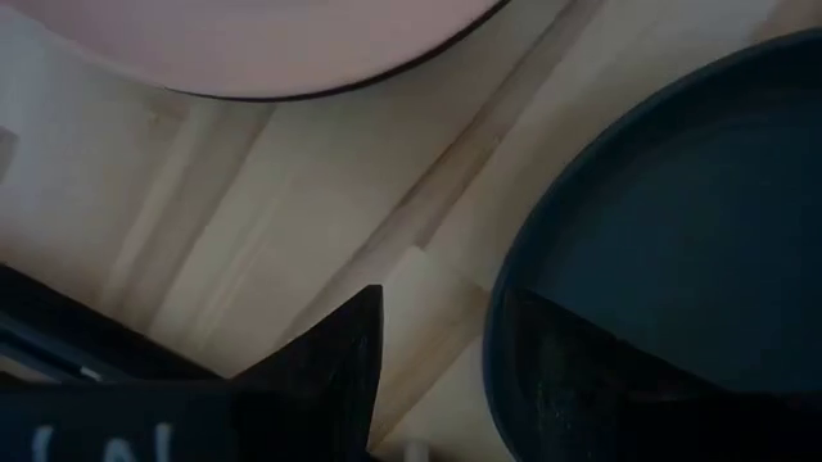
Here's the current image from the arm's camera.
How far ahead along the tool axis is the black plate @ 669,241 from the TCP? 4.4 centimeters
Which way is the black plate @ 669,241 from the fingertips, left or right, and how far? 8.3 centimeters to the right
